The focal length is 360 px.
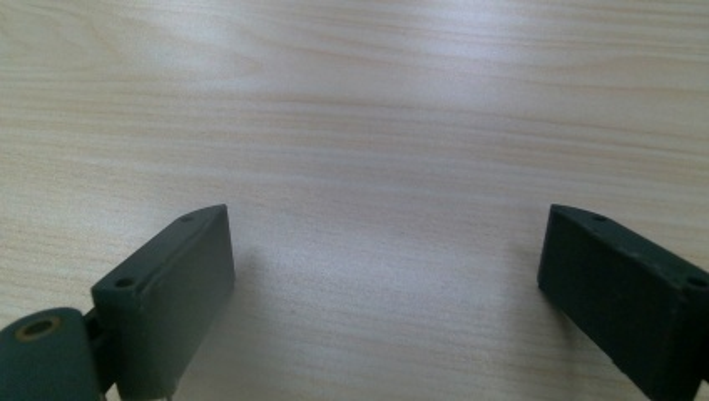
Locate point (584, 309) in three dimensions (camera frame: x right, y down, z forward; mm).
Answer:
(48, 23, 75)

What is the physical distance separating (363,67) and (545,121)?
68 millimetres

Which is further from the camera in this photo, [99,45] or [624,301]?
[99,45]

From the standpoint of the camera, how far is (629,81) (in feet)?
0.441

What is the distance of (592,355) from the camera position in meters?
0.092

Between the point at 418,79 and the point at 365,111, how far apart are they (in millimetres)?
25

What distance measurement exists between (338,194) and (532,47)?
0.100m

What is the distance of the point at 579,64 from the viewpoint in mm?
138

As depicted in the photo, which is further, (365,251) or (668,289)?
(365,251)

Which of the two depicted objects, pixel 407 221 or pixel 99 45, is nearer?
pixel 407 221

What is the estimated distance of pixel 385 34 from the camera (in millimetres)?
146

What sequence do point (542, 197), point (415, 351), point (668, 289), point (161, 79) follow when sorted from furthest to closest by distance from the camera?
point (161, 79), point (542, 197), point (415, 351), point (668, 289)

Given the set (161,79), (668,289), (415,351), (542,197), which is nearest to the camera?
(668,289)

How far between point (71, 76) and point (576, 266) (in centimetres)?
17.6

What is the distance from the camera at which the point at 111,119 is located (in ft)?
0.415

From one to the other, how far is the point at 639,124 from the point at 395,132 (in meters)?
0.085

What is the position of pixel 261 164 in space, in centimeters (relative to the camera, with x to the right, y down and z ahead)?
(-3.0, -1.1, 11.7)

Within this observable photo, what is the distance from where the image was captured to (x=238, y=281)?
100 mm

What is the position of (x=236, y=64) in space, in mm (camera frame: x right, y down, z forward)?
(-45, -52, 139)

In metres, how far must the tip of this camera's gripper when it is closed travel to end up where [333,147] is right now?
0.029

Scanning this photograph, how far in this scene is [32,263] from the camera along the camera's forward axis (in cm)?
10.0

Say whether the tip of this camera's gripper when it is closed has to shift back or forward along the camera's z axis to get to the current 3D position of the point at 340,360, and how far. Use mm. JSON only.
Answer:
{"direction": "back", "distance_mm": 22}

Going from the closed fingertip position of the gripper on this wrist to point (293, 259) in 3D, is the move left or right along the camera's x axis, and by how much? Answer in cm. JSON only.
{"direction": "left", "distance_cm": 2.6}

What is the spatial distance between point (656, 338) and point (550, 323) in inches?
1.47

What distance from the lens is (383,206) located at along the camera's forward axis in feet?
0.362

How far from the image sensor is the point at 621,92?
0.432 feet

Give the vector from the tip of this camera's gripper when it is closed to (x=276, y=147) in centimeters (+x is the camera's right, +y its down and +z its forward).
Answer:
(-3.4, -2.4, 0.8)
